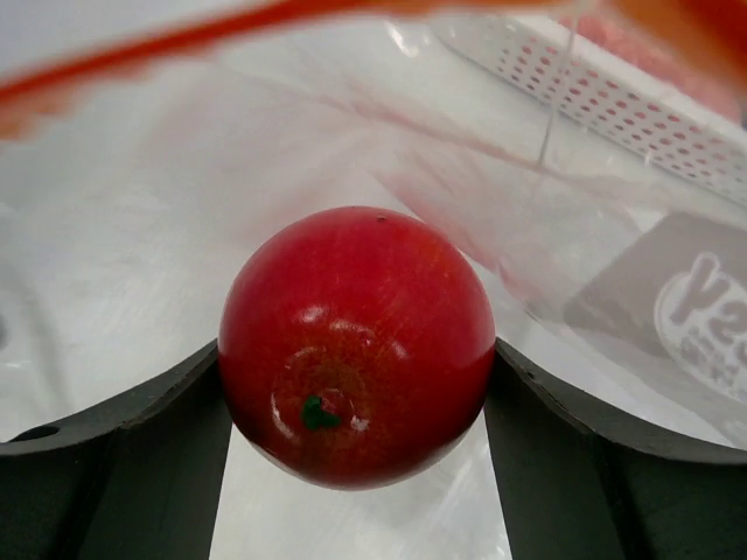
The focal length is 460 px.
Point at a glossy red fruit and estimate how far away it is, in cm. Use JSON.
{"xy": [356, 338], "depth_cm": 10.2}
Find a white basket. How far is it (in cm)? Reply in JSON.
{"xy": [602, 92], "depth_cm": 23.9}
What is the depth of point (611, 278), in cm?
28.4
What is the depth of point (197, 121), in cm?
29.5
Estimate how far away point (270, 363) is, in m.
0.104
